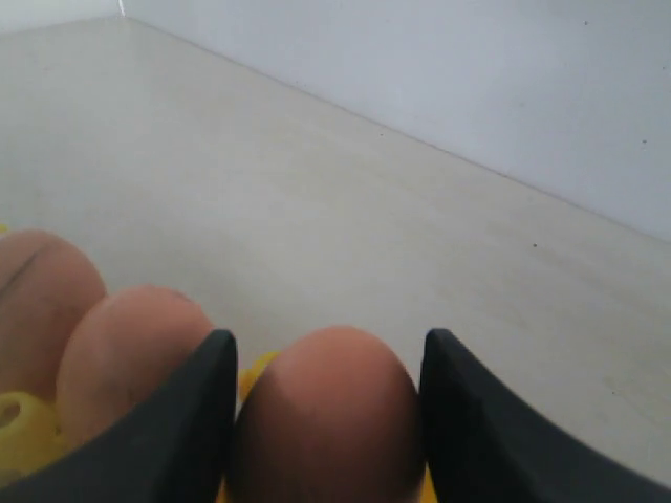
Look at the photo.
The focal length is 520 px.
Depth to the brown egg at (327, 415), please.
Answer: 10.0 centimetres
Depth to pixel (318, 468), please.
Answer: 9.6 centimetres
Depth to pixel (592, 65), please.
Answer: 36.9 centimetres
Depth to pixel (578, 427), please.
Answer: 25.5 centimetres
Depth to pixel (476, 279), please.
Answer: 33.8 centimetres
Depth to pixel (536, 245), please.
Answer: 37.1 centimetres
